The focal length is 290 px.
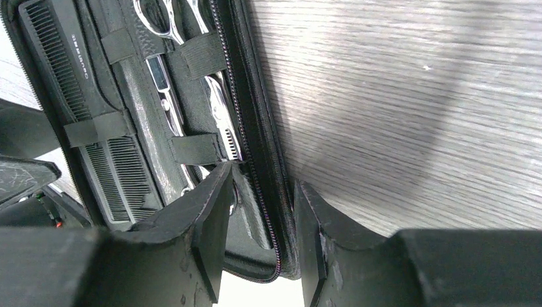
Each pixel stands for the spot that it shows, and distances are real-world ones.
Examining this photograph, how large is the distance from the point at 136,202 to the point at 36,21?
0.500 ft

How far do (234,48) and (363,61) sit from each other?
0.198 ft

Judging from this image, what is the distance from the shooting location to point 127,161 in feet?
0.712

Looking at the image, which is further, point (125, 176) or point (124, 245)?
point (125, 176)

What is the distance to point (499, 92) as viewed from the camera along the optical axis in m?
0.093

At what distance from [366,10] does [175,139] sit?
126 mm

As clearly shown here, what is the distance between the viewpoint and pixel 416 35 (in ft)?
0.328

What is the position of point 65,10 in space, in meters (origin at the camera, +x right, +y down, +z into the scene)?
(-0.139, -0.097, 0.192)

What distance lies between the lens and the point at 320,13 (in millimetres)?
116

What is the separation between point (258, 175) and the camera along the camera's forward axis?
15.2 centimetres

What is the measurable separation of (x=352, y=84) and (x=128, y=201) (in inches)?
7.93

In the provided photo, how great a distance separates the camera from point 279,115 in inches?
5.71

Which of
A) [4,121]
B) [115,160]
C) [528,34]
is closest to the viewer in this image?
[528,34]

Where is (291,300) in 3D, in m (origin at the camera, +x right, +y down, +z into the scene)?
(0.014, 0.098, 0.190)

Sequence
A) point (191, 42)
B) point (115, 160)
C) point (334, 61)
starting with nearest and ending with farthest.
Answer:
point (334, 61) < point (191, 42) < point (115, 160)

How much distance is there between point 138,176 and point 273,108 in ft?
0.431

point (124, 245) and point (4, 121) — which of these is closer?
point (124, 245)

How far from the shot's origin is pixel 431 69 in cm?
10.1

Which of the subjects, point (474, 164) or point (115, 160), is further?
point (115, 160)

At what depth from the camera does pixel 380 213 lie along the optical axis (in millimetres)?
132

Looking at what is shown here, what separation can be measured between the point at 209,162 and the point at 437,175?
11.5 centimetres

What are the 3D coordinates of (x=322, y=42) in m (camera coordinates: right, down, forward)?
(0.021, -0.046, 0.120)

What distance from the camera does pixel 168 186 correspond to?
204mm
